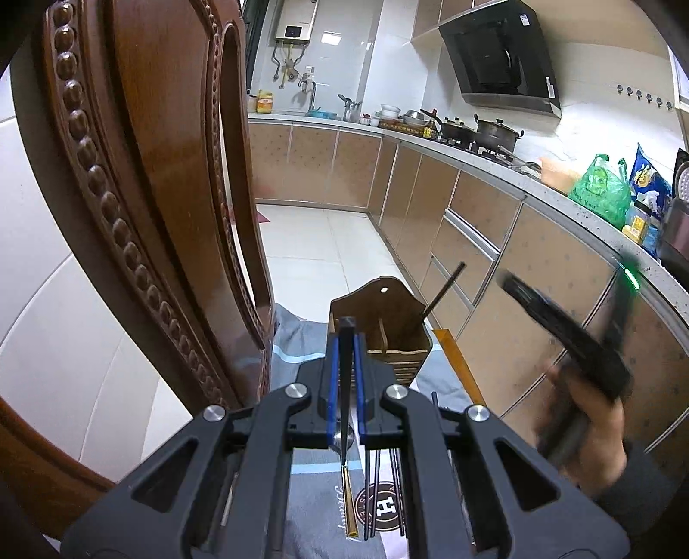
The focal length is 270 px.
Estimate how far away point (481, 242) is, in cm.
87.7
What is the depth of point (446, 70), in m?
1.625
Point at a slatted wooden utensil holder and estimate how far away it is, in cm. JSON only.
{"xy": [383, 307], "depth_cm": 37.5}
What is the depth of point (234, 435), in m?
0.061
